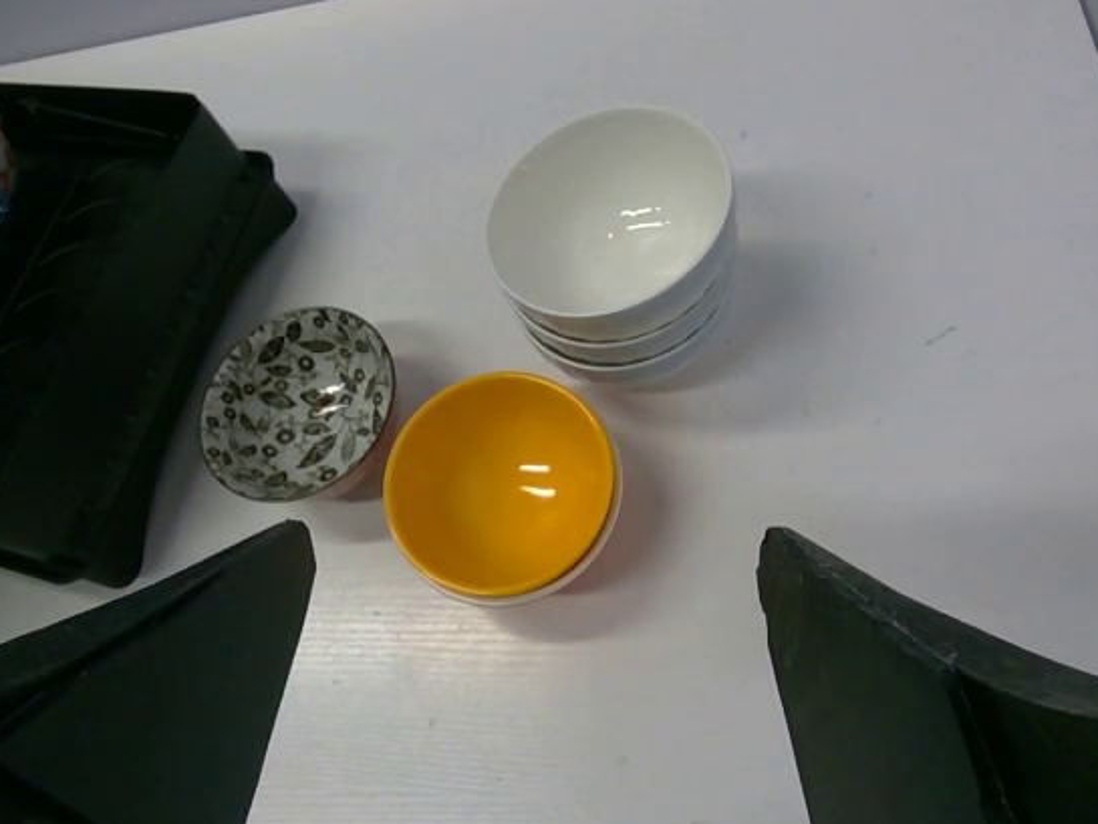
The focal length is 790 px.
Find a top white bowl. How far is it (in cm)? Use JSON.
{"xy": [607, 222], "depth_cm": 40.3}
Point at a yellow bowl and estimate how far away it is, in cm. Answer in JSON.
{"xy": [504, 468], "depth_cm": 41.3}
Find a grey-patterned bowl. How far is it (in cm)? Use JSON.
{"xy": [297, 407], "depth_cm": 47.7}
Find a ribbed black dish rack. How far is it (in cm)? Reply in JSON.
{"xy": [65, 414], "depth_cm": 41.2}
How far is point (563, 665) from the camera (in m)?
0.404
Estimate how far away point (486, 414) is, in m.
0.406
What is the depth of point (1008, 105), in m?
0.472
